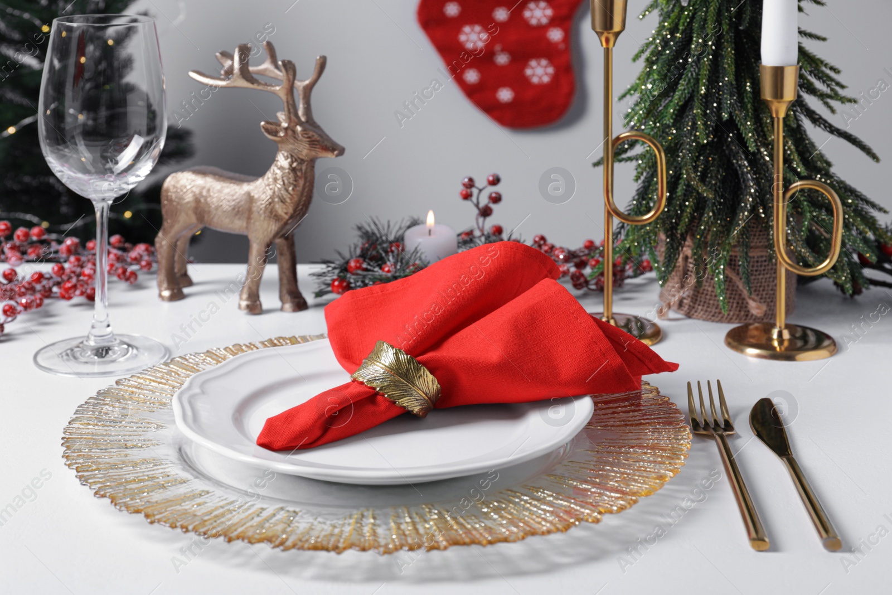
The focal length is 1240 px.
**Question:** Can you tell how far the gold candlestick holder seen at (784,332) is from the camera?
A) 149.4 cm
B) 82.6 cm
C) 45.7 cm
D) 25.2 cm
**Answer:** B

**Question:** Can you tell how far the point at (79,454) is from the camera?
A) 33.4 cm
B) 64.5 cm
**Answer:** B

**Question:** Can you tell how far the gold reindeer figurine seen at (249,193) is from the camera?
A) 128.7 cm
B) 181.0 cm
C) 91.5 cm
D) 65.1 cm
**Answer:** C

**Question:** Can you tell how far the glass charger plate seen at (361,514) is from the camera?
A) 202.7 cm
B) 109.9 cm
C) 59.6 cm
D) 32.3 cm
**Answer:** C

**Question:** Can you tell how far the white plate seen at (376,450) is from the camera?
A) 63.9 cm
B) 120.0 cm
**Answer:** A

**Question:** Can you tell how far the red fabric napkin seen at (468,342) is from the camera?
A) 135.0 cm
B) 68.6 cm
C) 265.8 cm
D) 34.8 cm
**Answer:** B

